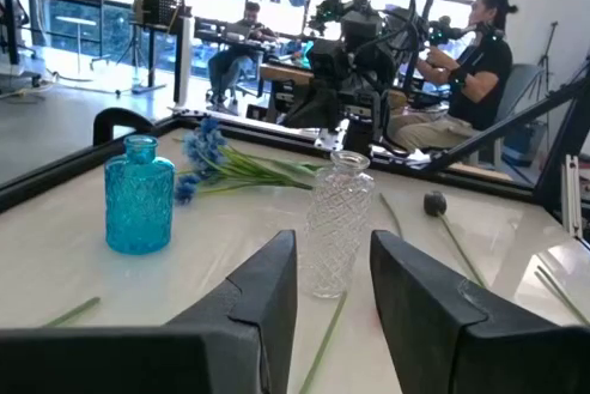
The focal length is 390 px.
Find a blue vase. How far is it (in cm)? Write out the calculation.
Pixel: (139, 171)
Endpoints: (140, 135), (140, 253)
Size in the image = 253 − 135 = 118 px
Real size ≈ 11.3 cm
Distance from the camera = focal length × real size ÷ size in the image = 390 × 11.3 ÷ 118 = 37.3 cm
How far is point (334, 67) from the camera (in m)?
0.55
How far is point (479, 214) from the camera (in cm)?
63.3
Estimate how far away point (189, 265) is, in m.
0.38
